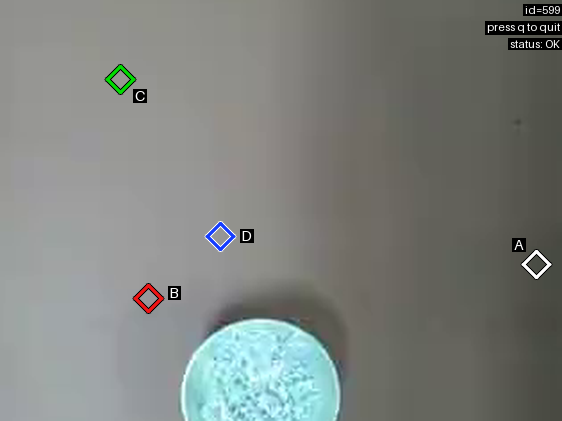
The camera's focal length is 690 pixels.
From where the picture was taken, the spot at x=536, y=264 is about 25.8in away.
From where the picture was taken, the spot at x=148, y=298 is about 24.6in away.
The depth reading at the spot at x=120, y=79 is 24.2in.
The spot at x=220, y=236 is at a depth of 24.7in.
